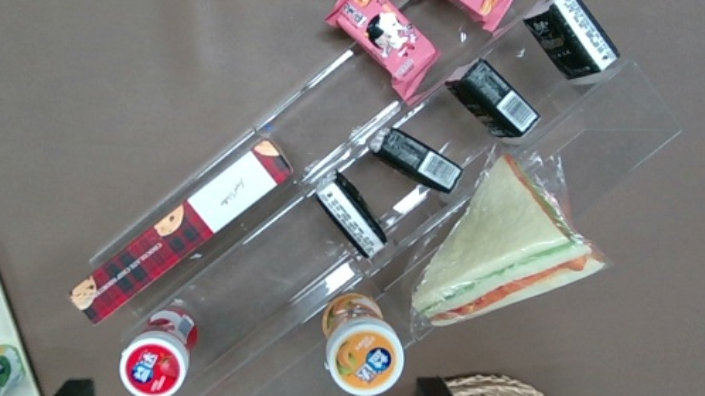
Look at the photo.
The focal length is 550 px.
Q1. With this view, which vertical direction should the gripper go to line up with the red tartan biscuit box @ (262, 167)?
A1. up

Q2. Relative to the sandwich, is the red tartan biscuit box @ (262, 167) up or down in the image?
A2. up

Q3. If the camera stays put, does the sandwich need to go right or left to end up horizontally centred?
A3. left

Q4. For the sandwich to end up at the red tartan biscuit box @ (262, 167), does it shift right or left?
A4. left

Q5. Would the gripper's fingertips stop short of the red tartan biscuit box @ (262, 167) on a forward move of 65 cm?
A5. no

